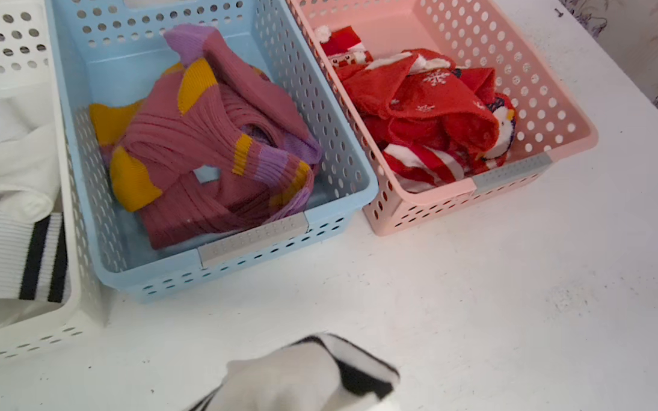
1. What's the camera's distance to the surface at (46, 274)? (in cm)
Around 28 centimeters.
2. How far are the surface at (1, 223) and the surface at (351, 146) from each other? (in cm)
Around 27 centimeters.
3. How far away does the surface at (562, 154) sit from the point where this was shot? (in cm)
Around 37 centimeters.
4. depth check: the surface at (608, 82) beyond the surface at (1, 223)? Yes or no?
Yes.
5. Is the separation between the surface at (351, 146) and the camera under 60 centimeters? Yes or no?
Yes.
